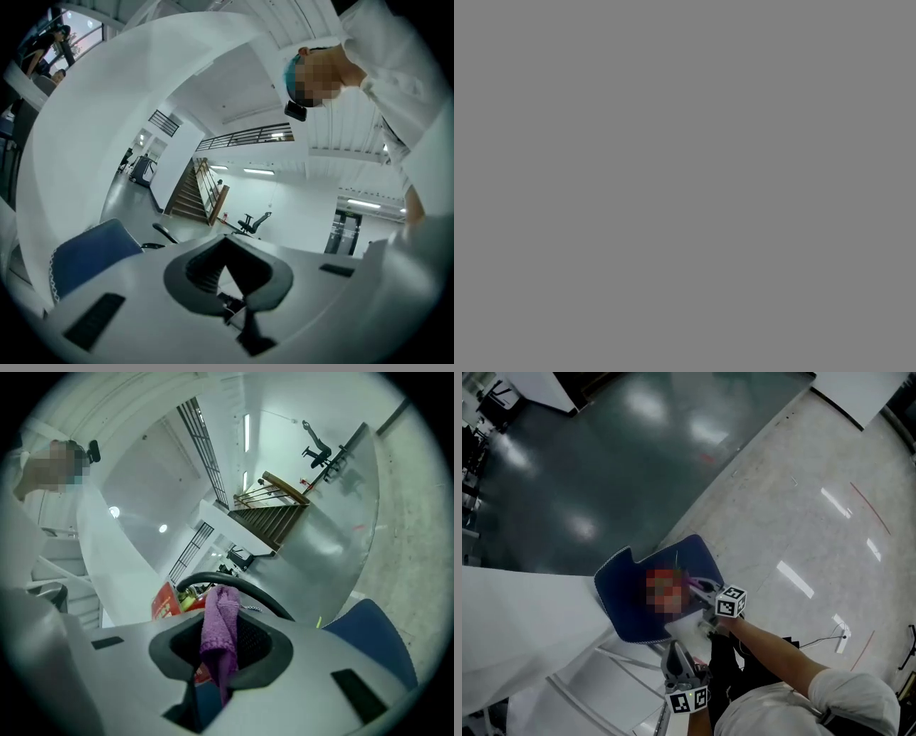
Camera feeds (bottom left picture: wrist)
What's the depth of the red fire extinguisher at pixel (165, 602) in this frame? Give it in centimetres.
15.0
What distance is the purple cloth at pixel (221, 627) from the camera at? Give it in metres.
0.076
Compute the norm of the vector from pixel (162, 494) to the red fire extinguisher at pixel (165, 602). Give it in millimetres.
5746
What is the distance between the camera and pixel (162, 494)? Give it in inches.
165.2
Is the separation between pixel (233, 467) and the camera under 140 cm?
No.
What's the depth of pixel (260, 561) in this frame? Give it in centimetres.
291.8
